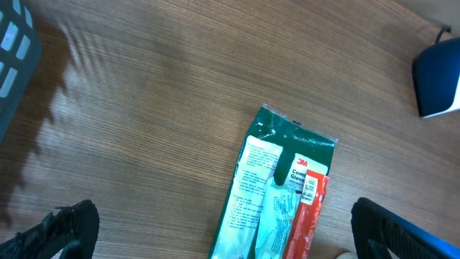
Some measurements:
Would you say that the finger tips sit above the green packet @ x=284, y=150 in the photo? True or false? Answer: False.
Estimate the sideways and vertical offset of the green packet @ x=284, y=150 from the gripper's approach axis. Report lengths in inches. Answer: It's 2.9 in right and 3.6 in down in the gripper's frame.
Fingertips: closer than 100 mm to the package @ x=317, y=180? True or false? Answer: false
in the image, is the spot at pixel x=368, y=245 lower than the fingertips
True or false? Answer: True.
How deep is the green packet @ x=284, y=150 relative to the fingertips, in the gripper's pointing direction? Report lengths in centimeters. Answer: About 20.1 cm.
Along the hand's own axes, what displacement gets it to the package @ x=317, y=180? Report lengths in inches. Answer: The TCP reaches the package @ x=317, y=180 after a tool-frame translation of 4.7 in right, 5.2 in down and 7.4 in forward.
